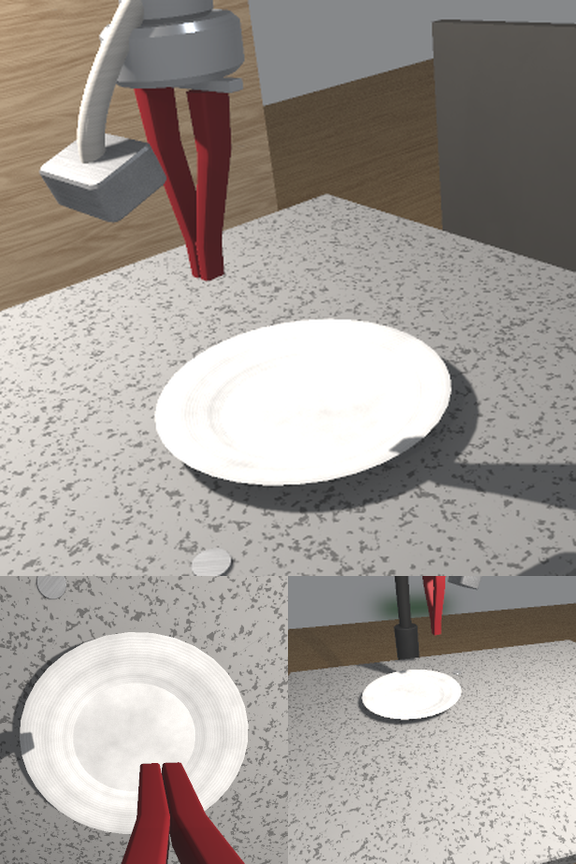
Estimate how far from the lens the surface at (x=139, y=711) is. I need it in centimeters. Answer in a sentence. Along the camera's viewing axis, the surface at (x=139, y=711) is 21.7 centimeters out.
Does the gap between the lens and the coin at (x=51, y=582) exceed 10 centimeters? Write 1 for yes and 0 for no. 1
Is distance camera to the plate at (x=130, y=724) smaller than 10 centimeters? Write 1 for yes and 0 for no. 0
